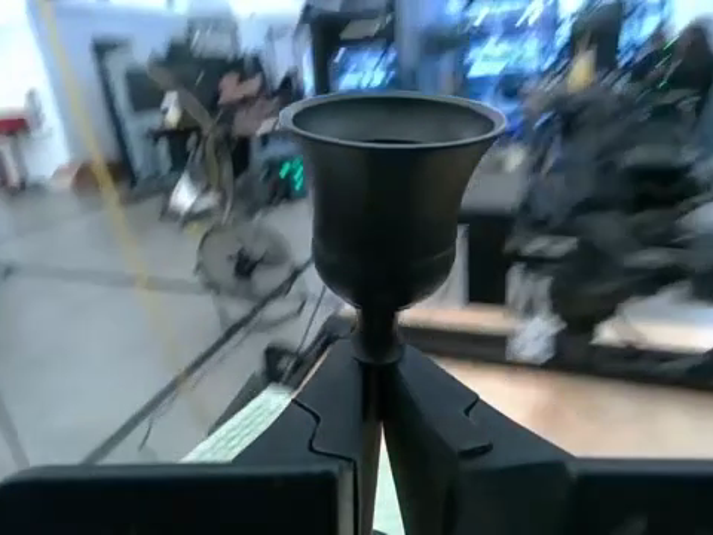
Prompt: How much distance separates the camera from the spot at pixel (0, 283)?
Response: roughly 3516 millimeters

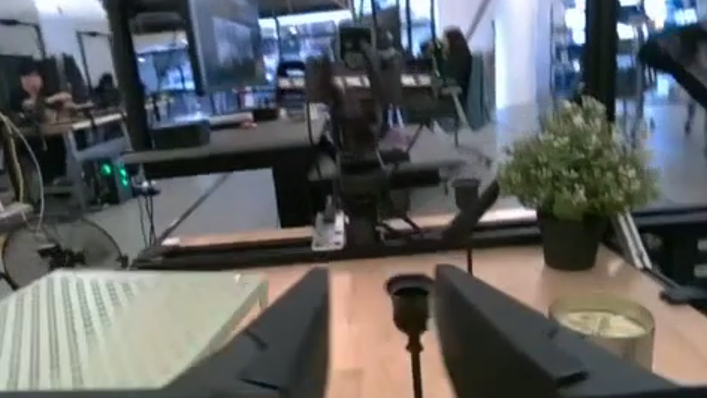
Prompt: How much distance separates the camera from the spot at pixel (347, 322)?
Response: roughly 585 millimeters

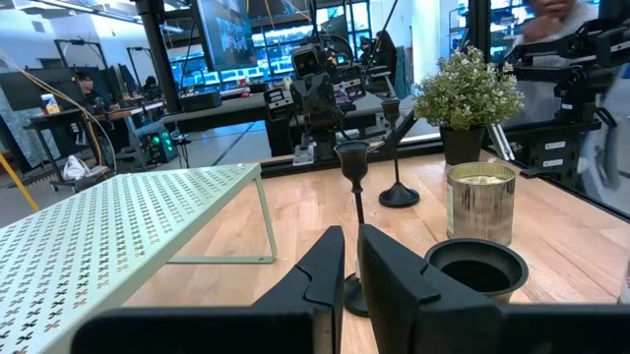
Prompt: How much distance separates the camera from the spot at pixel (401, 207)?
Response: roughly 525 millimeters

